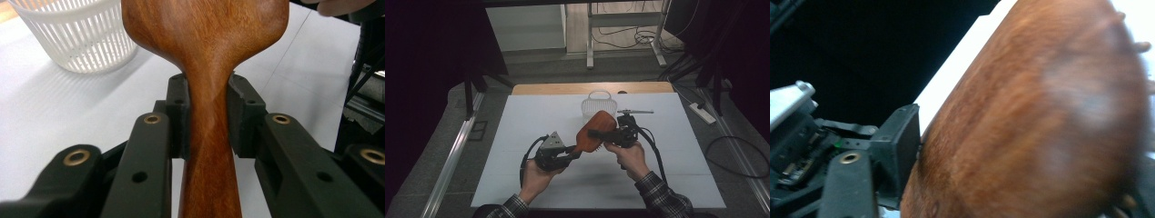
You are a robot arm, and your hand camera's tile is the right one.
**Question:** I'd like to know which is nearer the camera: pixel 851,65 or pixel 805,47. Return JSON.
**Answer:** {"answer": "pixel 805,47"}

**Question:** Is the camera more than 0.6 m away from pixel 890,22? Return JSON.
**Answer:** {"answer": true}

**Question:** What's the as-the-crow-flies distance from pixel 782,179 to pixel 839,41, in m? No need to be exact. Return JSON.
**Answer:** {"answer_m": 1.00}

